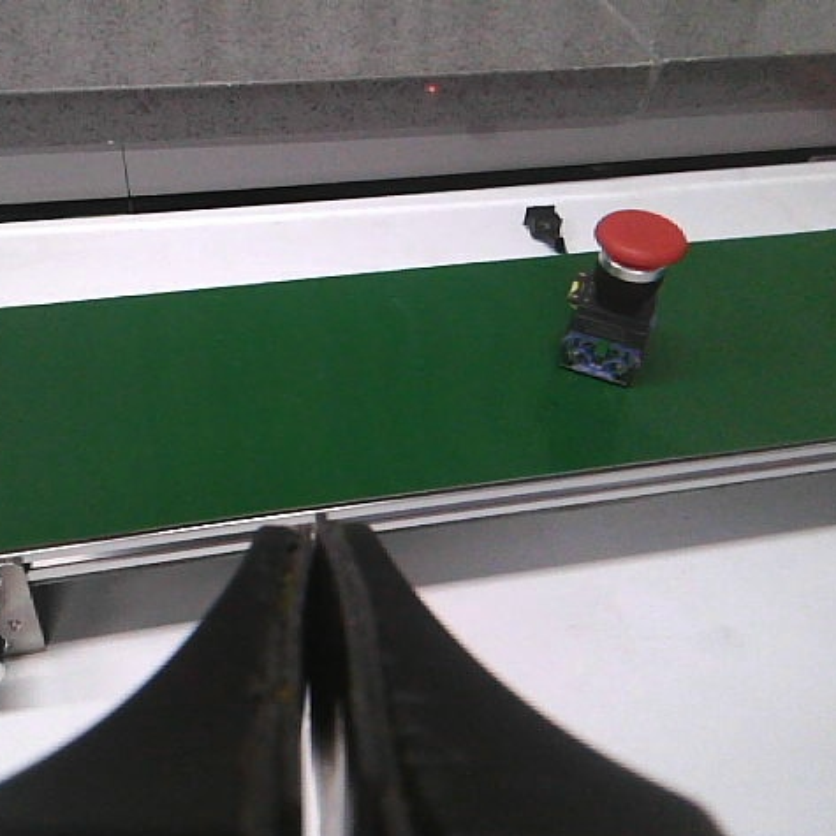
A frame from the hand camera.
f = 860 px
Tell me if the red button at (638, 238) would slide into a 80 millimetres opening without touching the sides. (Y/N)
Y
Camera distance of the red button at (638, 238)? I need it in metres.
0.369
